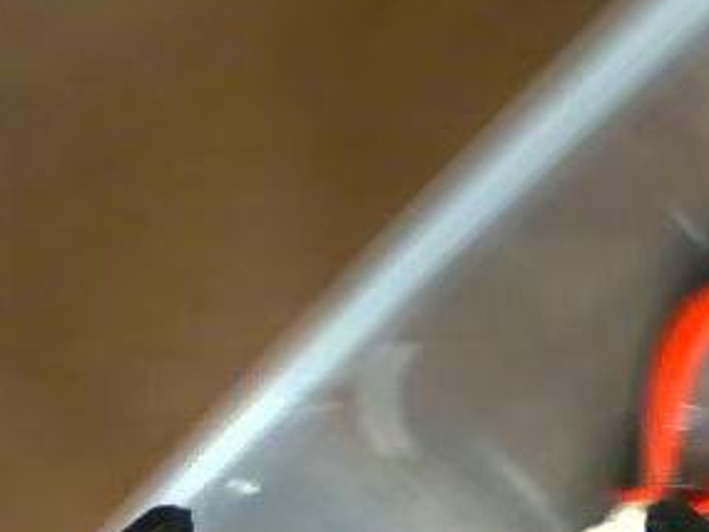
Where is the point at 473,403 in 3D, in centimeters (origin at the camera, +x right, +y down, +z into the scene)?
(3.7, 4.2, 24.7)

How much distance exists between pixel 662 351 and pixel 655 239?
3.2 cm

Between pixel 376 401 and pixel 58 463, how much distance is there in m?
0.124

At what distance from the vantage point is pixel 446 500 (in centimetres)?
25.8

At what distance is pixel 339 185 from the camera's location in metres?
0.242

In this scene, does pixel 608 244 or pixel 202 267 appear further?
pixel 202 267

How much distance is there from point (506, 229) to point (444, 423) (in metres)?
0.065

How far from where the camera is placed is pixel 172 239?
263 millimetres

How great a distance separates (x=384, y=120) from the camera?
0.766 ft

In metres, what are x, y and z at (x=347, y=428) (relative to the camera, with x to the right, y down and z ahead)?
(-0.002, 0.052, 0.262)

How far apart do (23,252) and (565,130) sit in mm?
183

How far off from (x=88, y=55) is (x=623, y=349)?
185 mm

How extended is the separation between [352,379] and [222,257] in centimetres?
5.6

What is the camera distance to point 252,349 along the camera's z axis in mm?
265

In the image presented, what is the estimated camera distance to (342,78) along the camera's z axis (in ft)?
0.768

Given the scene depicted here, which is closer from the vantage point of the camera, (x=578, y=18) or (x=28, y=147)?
(x=578, y=18)

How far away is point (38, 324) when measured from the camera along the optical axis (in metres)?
0.287

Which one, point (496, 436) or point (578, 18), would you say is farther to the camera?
point (496, 436)

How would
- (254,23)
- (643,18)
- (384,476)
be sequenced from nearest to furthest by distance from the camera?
(643,18)
(254,23)
(384,476)

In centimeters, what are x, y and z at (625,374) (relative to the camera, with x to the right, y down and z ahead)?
(8.0, 3.2, 23.0)

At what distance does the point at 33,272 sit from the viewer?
282mm

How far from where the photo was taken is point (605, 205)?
0.723 feet

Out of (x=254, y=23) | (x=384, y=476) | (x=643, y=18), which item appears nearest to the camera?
(x=643, y=18)
